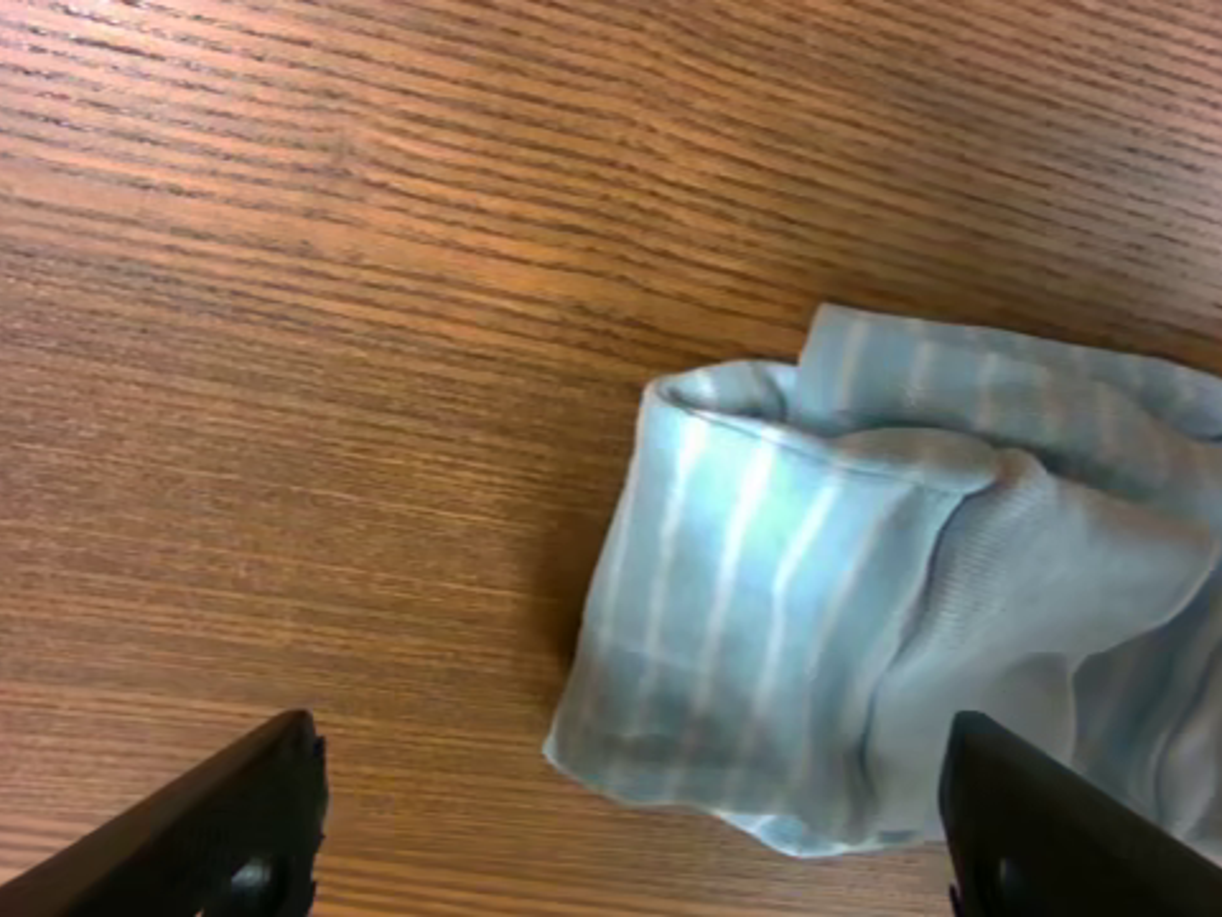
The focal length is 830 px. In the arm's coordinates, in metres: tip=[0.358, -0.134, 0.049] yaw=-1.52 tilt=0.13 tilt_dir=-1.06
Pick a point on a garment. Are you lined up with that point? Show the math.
Garment: pixel (1014, 526)
Going straight down, the gripper lands at: (607, 577)
Gap right in the picture ≈ 0.057 m
Gap up in the picture ≈ 0.014 m
Picture right, in the arm's axes = (cos(yaw), sin(yaw)) = (cos(-1.52), sin(-1.52)) = (0.051, -0.999)
Picture up, in the arm's axes = (-sin(yaw), cos(yaw)) = (0.999, 0.051)
Move = gap right × picture right + gap up × picture up = 0.057 × (0.051, -0.999) + 0.014 × (0.999, 0.051) = (0.017, -0.056) m
Goal = tip + move = (0.358, -0.134) + (0.017, -0.056) = (0.375, -0.190) m
Length of the move = √(0.017² + (-0.056)²) = 0.059 m
Lined up (within 0.02 m)? 0.059 ≥ 0.02, so no
